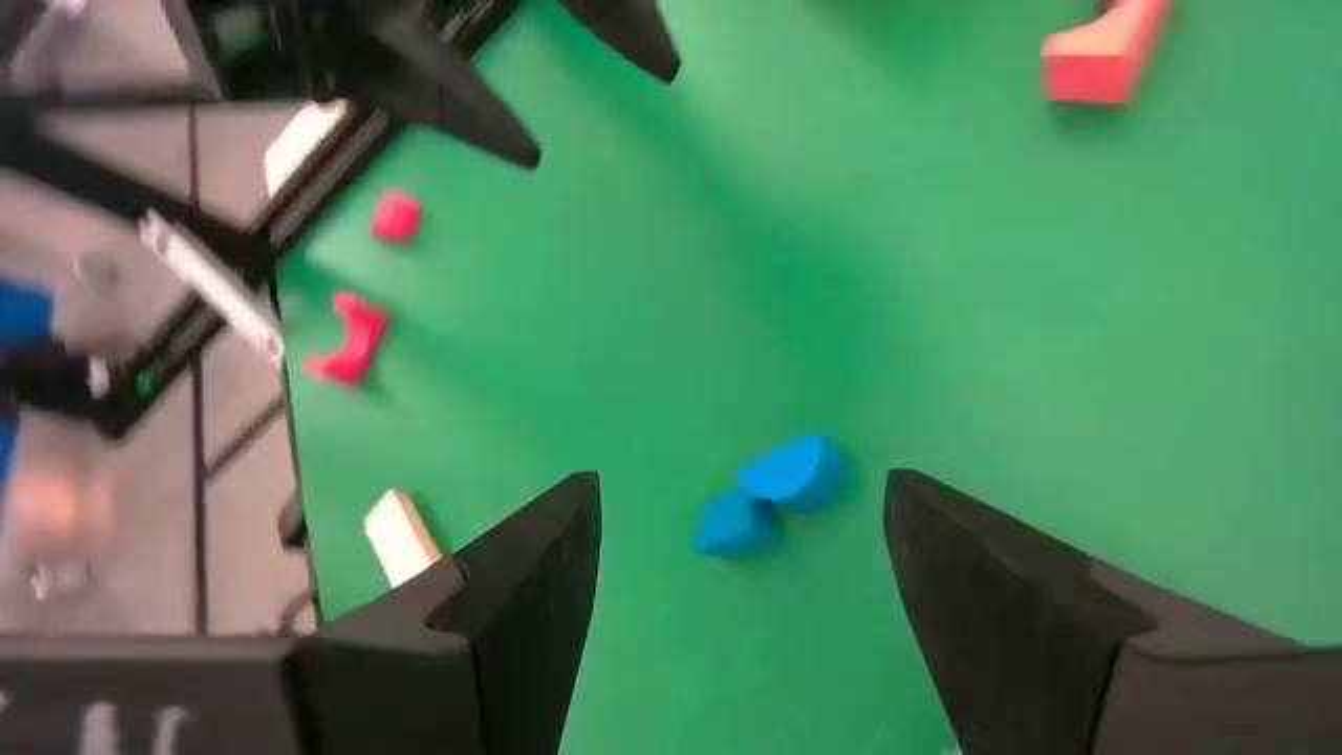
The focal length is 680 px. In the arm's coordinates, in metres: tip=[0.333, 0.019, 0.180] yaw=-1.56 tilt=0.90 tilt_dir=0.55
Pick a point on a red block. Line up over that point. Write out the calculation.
Red block: pixel (1093, 53)
Where the gripper would land: (975, 585)
Offset right in the image ≈ 0.079 m
Offset up in the image ≈ 0.193 m
Image right, in the arm's axes = (cos(yaw), sin(yaw)) = (cos(-1.56), sin(-1.56)) = (0.011, -1.000)
Image up, in the arm's axes = (-sin(yaw), cos(yaw)) = (1.000, 0.011)
Move = offset right × image right + offset up × image up = 0.079 × (0.011, -1.000) + 0.193 × (1.000, 0.011) = (0.194, -0.077) m
New position = tip + move = (0.333, 0.019) + (0.194, -0.077) = (0.527, -0.058) m
Distance to move = √(0.194² + (-0.077)²) = 0.209 m
Lined up to begin with (within 0.02 m)? 0.209 ≥ 0.02, so no
